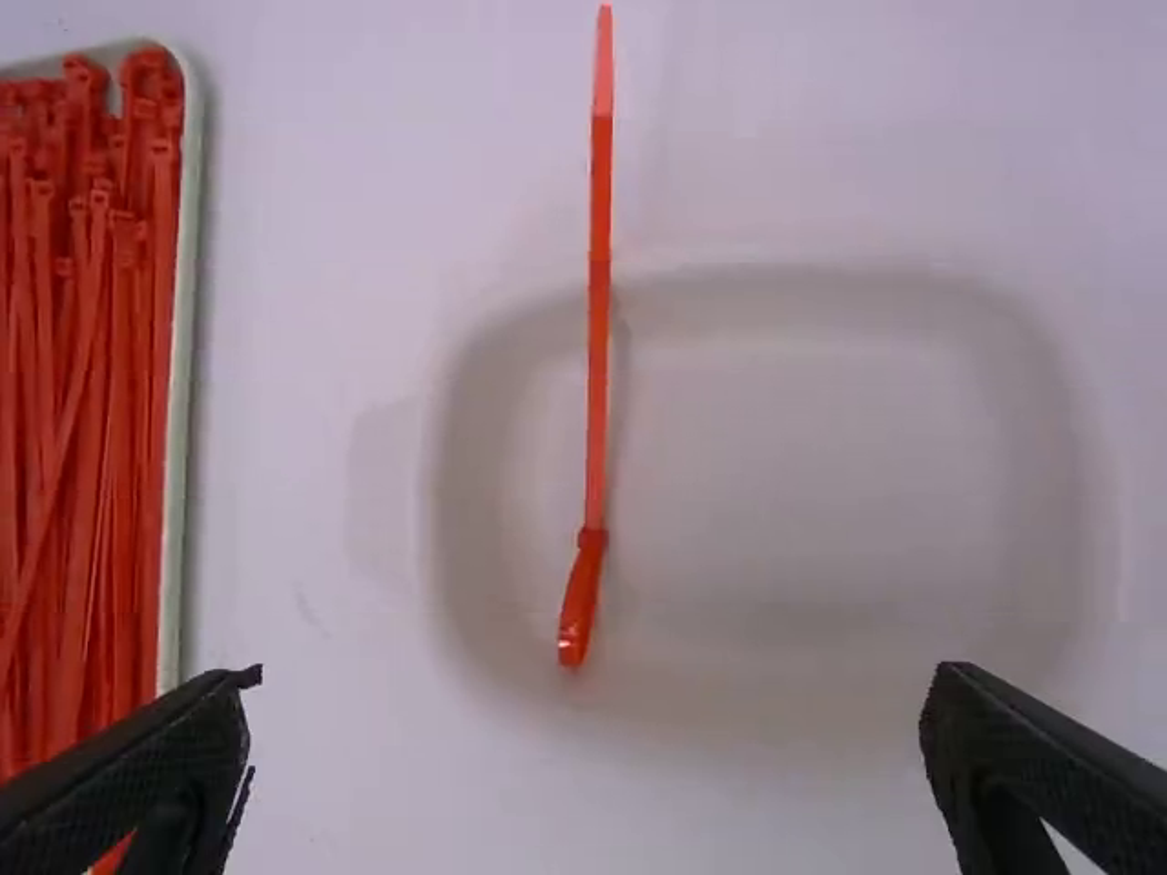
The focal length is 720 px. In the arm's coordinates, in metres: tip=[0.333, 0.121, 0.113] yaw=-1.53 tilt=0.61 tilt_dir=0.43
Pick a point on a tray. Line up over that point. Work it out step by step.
Tray: at (179, 474)
Spot straight below the gripper: (708, 597)
Gap right in the picture ≈ -0.209 m
Gap up in the picture ≈ 0.047 m
Picture right, in the arm's axes = (cos(yaw), sin(yaw)) = (cos(-1.53), sin(-1.53)) = (0.041, -0.999)
Picture up, in the arm's axes = (-sin(yaw), cos(yaw)) = (0.999, 0.041)
Move = gap right × picture right + gap up × picture up = -0.209 × (0.041, -0.999) + 0.047 × (0.999, 0.041) = (0.038, 0.211) m
Goal = tip + move = (0.333, 0.121) + (0.038, 0.211) = (0.371, 0.332) m
Distance to move = √(0.038² + 0.211²) = 0.214 m
Already lined up (within 0.02 m)? 0.214 ≥ 0.02, so no
